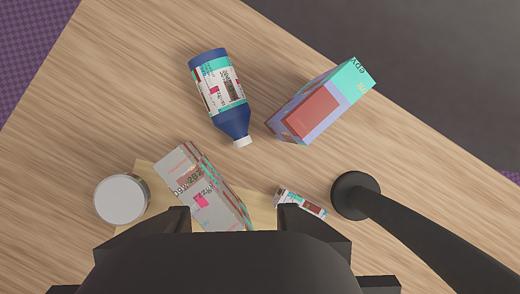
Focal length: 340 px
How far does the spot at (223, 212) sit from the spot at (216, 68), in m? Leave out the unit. 0.239
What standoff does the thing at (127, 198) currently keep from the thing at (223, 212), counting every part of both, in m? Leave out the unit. 0.070
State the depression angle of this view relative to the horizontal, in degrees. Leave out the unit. 83
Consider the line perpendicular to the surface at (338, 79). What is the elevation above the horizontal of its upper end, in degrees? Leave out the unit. 90
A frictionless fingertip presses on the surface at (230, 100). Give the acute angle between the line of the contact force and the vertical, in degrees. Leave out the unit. 11
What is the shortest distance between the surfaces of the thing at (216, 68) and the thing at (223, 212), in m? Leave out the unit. 0.044
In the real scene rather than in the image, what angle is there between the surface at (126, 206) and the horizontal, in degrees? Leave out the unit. 0
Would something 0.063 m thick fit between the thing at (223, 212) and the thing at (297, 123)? Yep.
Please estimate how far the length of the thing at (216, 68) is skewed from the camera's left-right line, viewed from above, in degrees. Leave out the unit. 67
